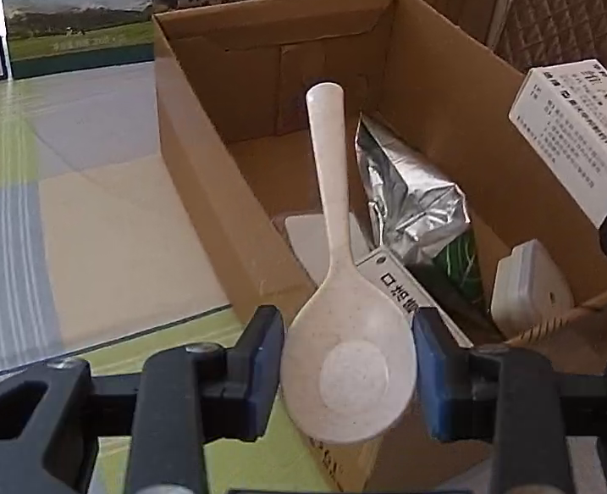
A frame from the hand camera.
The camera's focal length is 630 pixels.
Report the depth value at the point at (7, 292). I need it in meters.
0.399 m
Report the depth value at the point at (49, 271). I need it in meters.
0.418 m
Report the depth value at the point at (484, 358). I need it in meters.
0.107 m
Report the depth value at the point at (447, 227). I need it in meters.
0.405 m
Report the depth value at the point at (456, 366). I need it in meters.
0.111 m
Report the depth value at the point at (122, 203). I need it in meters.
0.472 m
